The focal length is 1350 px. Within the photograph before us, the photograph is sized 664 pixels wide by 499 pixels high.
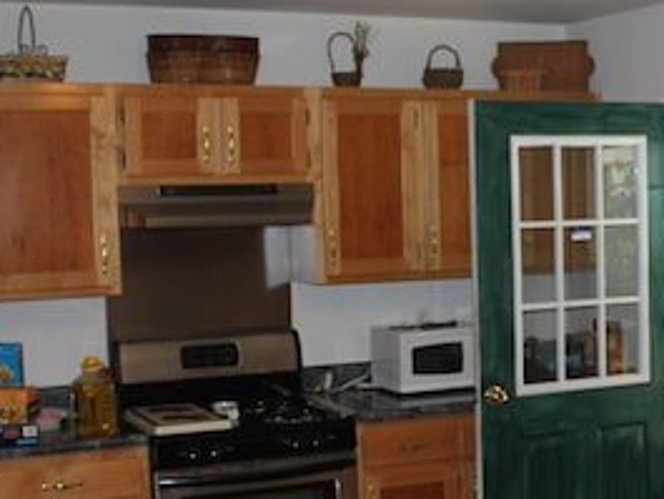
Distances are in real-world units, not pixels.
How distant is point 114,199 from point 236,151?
18.7 inches

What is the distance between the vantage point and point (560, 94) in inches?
218

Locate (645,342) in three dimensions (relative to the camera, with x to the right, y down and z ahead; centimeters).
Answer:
(121, 36, 511)

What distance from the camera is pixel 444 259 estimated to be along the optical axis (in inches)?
210

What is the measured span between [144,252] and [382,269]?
910 mm

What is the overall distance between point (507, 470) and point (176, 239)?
156 centimetres

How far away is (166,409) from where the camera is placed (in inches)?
203

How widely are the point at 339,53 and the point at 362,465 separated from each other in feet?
5.62

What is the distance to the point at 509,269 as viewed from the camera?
16.2 feet

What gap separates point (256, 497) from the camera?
4.82 meters

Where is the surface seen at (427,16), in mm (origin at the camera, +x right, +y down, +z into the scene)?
(399, -965, 5647)

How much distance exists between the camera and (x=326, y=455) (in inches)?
193

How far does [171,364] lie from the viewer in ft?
17.3

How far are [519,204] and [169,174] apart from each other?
50.6 inches

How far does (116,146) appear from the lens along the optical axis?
16.3 ft

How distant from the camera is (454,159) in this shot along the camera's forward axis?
5341 mm

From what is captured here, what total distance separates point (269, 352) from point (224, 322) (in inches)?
8.4

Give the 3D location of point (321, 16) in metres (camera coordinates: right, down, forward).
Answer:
(-0.03, -0.94, 5.57)
